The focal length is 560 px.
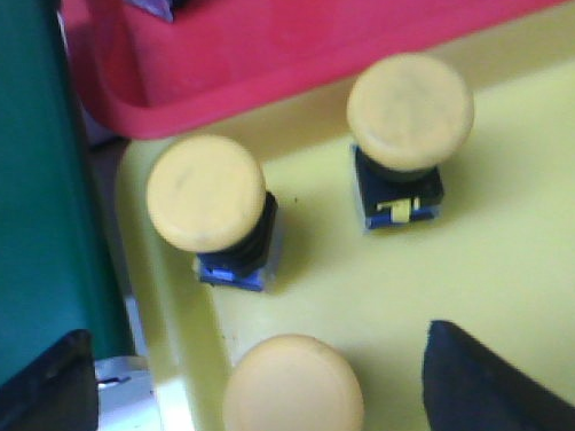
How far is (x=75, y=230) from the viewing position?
18.3cm

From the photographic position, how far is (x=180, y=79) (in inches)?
10.87

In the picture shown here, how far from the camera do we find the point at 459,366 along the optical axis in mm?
97

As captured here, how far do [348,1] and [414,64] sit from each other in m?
0.117

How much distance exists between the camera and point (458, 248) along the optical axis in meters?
0.239

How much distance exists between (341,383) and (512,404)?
0.073 m

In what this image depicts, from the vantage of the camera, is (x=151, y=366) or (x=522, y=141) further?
(x=522, y=141)

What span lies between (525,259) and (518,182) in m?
0.034

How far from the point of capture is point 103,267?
18.2cm

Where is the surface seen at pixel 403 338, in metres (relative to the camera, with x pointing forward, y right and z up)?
(0.228, 0.046, -0.049)

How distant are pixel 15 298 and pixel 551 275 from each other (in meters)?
0.199

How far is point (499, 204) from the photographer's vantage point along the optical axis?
244 millimetres

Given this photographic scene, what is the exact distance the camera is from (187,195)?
0.174 m

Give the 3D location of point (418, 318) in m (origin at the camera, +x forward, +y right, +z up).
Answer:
(0.231, 0.052, -0.041)

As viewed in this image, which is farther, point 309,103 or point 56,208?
point 309,103

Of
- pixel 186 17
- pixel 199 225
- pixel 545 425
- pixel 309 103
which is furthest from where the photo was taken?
pixel 186 17

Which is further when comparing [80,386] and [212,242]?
[212,242]

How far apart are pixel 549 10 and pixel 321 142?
106 mm

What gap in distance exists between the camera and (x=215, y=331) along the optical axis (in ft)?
0.762

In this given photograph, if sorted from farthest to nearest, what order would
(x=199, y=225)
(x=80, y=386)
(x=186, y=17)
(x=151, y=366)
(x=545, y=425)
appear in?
(x=186, y=17) → (x=151, y=366) → (x=199, y=225) → (x=80, y=386) → (x=545, y=425)

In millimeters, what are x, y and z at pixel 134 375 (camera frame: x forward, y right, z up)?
(183, -50, -52)

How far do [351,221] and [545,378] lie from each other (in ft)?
0.310

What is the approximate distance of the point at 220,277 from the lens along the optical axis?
0.708ft
